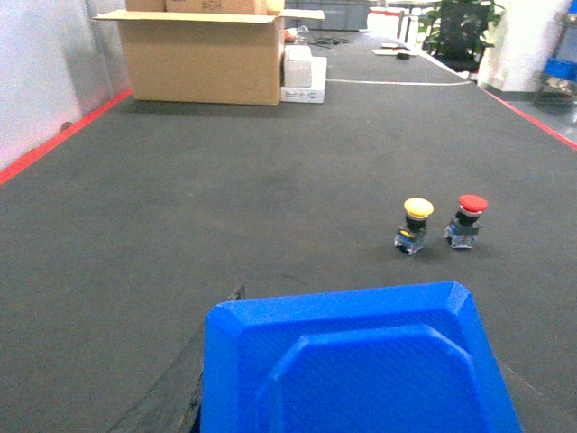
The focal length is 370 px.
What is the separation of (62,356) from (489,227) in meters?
0.63

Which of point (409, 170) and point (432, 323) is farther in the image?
point (409, 170)

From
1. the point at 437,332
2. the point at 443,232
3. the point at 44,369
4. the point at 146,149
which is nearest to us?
the point at 437,332

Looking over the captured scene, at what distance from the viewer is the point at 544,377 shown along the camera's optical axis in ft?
1.27

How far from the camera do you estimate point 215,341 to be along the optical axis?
6.4cm

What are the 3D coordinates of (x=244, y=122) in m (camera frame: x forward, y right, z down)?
(1.017, -0.148, -0.289)

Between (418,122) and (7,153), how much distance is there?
1025 mm

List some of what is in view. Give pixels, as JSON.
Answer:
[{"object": "cardboard box", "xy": [203, 59]}]

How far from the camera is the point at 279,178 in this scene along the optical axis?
0.75 m

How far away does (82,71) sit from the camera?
102.4cm

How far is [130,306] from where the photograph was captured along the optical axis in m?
0.46

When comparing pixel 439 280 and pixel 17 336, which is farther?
pixel 439 280

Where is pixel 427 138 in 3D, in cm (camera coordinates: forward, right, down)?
(95.8, 34.2, -23.0)

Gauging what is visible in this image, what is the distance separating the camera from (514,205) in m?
0.68

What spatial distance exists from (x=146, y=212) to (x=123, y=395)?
34.3 centimetres

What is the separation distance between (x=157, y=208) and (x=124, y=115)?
55.4 centimetres

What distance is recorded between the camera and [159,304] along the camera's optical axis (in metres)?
0.46

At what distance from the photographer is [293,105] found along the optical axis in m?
1.15
